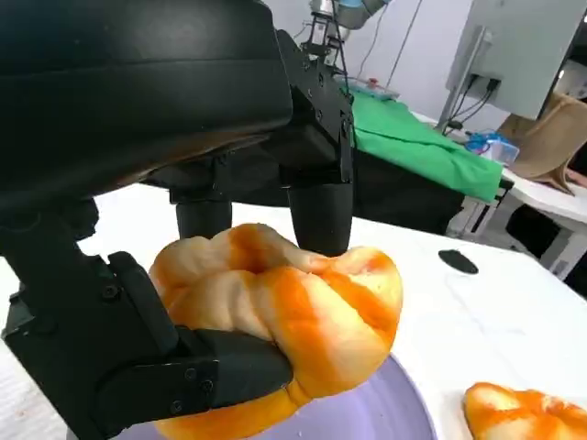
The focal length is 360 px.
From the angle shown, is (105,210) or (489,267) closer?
(105,210)

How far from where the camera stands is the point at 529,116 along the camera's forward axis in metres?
0.924

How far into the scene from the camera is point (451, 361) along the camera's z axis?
0.320m

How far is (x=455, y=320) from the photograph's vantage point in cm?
38.2

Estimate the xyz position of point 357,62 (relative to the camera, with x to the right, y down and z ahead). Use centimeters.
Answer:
(29.1, -78.5, 177.5)

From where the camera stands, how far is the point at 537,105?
2.932 feet

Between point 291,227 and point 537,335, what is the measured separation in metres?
0.313

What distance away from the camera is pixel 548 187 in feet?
3.086

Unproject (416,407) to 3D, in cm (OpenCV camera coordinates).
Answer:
(7.6, 12.0, 22.9)

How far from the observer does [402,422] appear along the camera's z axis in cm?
22.8

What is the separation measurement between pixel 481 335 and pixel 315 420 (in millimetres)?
230

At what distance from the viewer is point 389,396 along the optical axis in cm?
24.3

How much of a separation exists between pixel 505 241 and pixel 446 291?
132.8 cm

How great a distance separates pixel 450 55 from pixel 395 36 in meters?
0.285

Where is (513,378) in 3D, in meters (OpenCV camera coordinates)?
(0.194, 0.142, 0.322)

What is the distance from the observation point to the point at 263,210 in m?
0.499

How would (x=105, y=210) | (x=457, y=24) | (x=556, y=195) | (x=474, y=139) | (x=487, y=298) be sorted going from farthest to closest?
(x=457, y=24), (x=474, y=139), (x=556, y=195), (x=487, y=298), (x=105, y=210)

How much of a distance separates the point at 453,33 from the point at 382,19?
0.346 m

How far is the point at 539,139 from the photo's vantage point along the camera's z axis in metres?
0.936

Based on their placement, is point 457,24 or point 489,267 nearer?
point 489,267

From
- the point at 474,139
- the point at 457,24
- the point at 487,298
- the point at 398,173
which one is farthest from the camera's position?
the point at 457,24

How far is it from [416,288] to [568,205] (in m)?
0.640

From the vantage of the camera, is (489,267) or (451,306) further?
(489,267)
